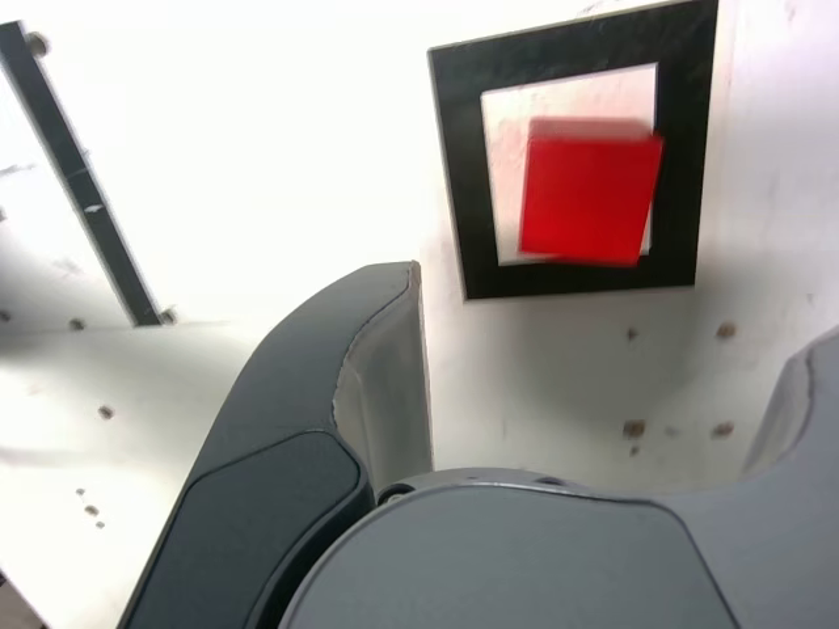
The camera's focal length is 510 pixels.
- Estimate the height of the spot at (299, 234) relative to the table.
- 0.0 centimeters
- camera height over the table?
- 20.9 centimeters
